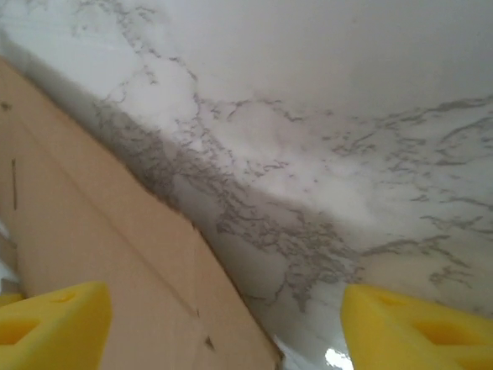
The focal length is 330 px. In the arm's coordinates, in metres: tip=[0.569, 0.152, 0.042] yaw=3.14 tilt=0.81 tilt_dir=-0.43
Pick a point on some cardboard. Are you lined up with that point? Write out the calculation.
Cardboard: pixel (83, 222)
Spot straight below the gripper: (280, 270)
Gap right in the image ≈ -0.162 m
Gap up in the image ≈ -0.015 m, after correcting for the viewing angle (in raw pixels, the point is above the landing spot)
Image right, in the arm's axes = (cos(yaw), sin(yaw)) = (cos(3.14), sin(3.14)) = (-1.000, 0.002)
Image up, in the arm's axes = (-sin(yaw), cos(yaw)) = (-0.002, -1.000)
Move = gap right * image right + gap up * image up = -0.162 * (-1.000, 0.002) + (-0.015) * (-0.002, -1.000) = (0.162, 0.015) m
New position = tip + move = (0.569, 0.152) + (0.162, 0.015) = (0.731, 0.167) m
Distance to move = sqrt(0.162^2 + 0.015^2) = 0.163 m
Lined up (within 0.02 m)? 0.163 >= 0.02, so no
